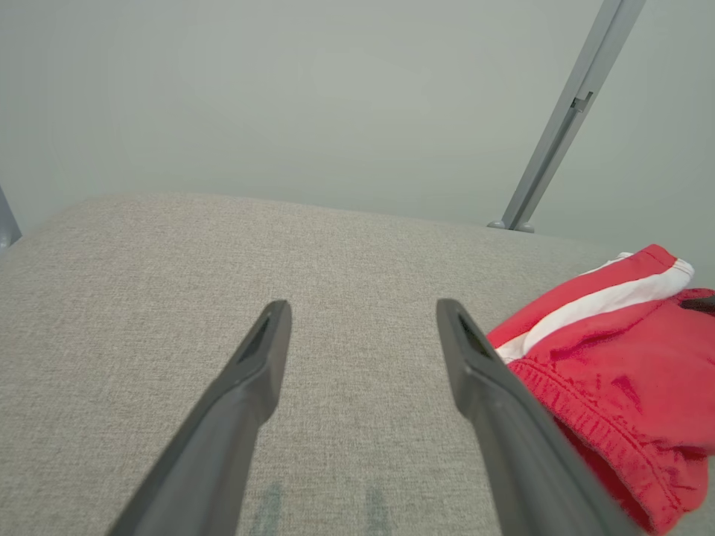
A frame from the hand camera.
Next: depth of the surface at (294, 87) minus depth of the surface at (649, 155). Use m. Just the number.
-0.107
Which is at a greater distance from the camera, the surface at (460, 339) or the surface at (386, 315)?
surface at (386, 315)
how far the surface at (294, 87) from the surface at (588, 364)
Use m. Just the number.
0.549
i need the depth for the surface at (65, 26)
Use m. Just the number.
0.503
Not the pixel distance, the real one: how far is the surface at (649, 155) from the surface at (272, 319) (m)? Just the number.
0.861
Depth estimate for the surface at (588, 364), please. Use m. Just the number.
0.207
